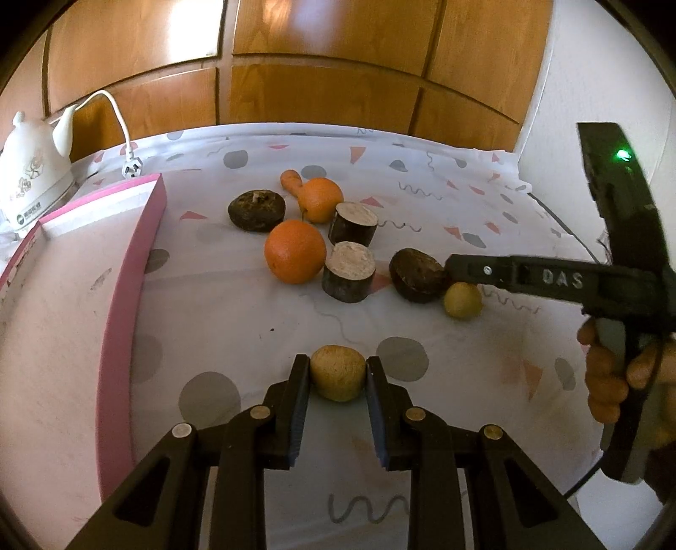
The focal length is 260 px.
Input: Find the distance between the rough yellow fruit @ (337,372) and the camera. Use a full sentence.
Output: Seen from the camera, the rough yellow fruit @ (337,372) lies at a depth of 105 mm.
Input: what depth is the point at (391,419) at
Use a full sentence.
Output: From the viewpoint of this photo, the point at (391,419) is 74 mm away.
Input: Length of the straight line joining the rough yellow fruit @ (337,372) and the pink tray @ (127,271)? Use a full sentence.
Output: Measured in 3D, the distance from the rough yellow fruit @ (337,372) to the pink tray @ (127,271) is 129 mm.
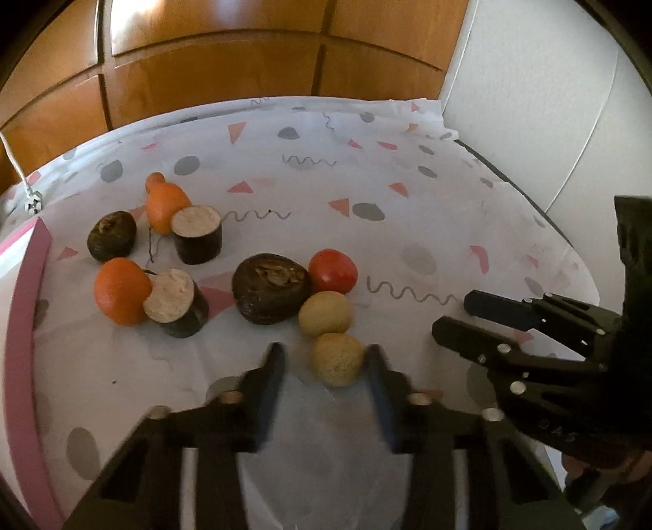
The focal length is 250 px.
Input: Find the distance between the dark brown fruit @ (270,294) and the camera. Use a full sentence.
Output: Seen from the camera, the dark brown fruit @ (270,294) lies at a depth of 127 mm.
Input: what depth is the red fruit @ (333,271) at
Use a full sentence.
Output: From the viewpoint of this photo, the red fruit @ (333,271) is 141 mm away.
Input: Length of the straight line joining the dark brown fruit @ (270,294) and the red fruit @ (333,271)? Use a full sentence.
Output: Measured in 3D, the distance from the dark brown fruit @ (270,294) to the red fruit @ (333,271) is 38 mm.
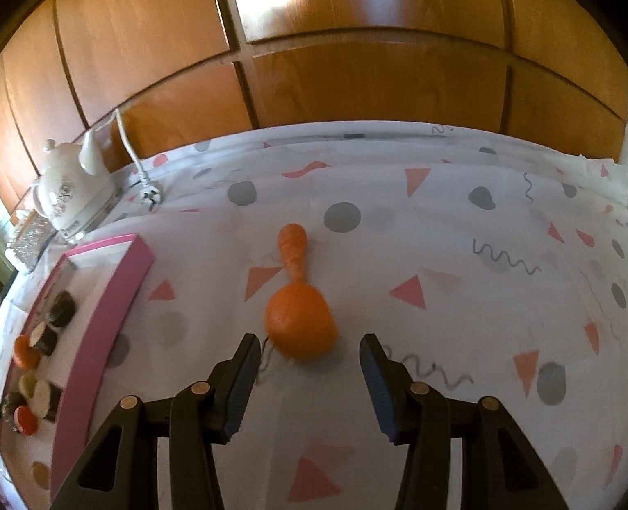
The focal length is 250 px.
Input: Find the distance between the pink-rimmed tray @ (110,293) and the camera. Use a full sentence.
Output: Seen from the camera, the pink-rimmed tray @ (110,293) lies at a depth of 144 mm.
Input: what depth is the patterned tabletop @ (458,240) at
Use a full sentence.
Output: From the viewpoint of this photo, the patterned tabletop @ (458,240) is 175 mm away.
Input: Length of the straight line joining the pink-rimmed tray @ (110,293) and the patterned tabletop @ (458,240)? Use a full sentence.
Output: Measured in 3D, the distance from the pink-rimmed tray @ (110,293) to the patterned tabletop @ (458,240) is 273 mm.
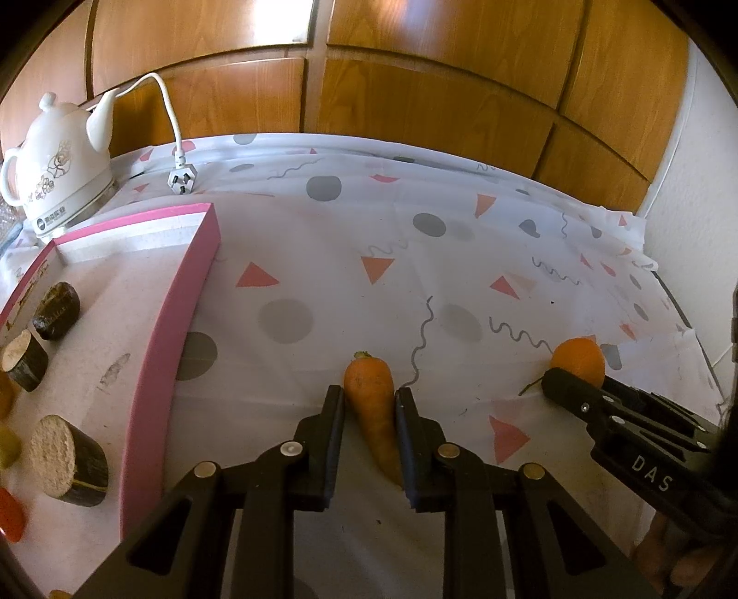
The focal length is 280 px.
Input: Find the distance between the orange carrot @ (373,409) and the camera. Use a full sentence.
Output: Seen from the camera, the orange carrot @ (373,409) lies at a depth of 109 mm.
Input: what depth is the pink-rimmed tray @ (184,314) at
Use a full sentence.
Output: From the viewpoint of this photo, the pink-rimmed tray @ (184,314) is 121 mm away.
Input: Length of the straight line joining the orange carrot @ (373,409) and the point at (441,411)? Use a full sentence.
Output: Measured in 3D, the distance from the orange carrot @ (373,409) to the point at (441,411) is 38 mm.
